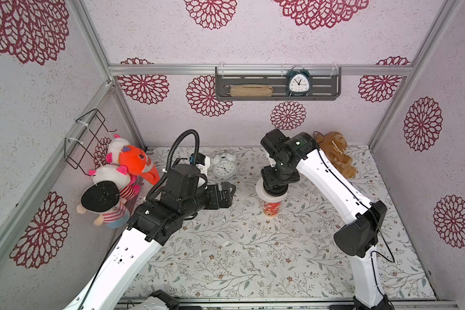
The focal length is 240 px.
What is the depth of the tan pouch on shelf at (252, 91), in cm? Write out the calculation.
True size ≈ 16.3 cm
Endpoints: (230, 91), (273, 91)
Size in pixels = 273 − 230 = 43 px
Distance from the camera = focal length × true size ÷ size in pixels = 240 × 16.3 ÷ 43 = 91.0 cm
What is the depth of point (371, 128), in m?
1.196
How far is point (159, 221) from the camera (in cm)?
45.9
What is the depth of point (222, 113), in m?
1.134
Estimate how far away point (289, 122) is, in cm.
118.3
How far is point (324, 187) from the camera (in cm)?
56.6
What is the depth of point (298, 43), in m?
0.891
